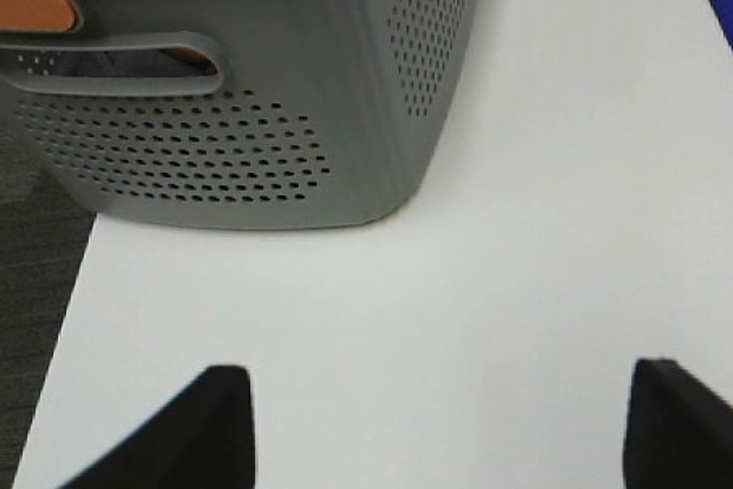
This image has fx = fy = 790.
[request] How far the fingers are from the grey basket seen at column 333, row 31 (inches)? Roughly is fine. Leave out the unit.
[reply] 10
